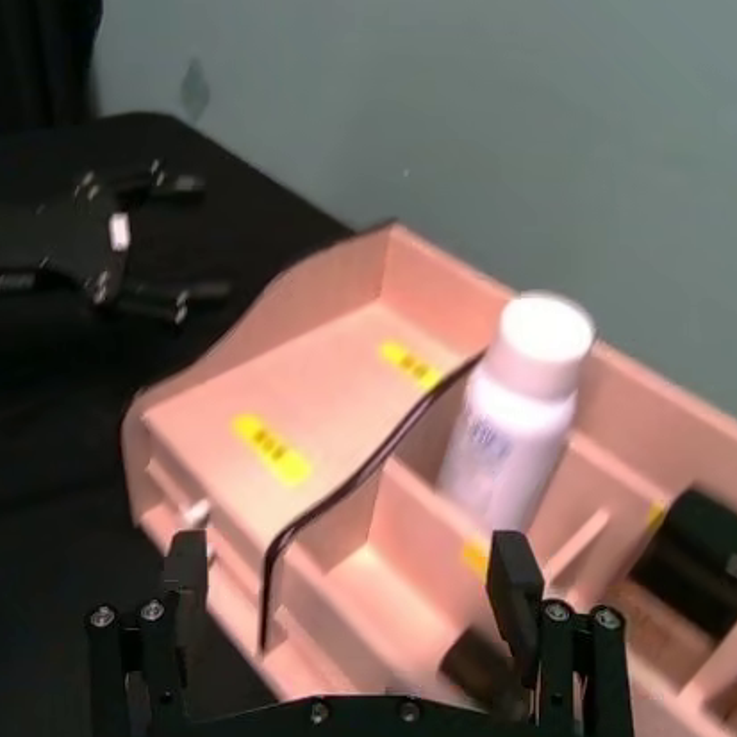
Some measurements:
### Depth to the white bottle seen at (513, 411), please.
26.5 cm

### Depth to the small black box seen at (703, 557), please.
24.1 cm

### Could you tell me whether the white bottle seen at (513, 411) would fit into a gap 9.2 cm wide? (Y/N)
Y

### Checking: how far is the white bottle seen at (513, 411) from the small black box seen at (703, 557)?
8.0 cm

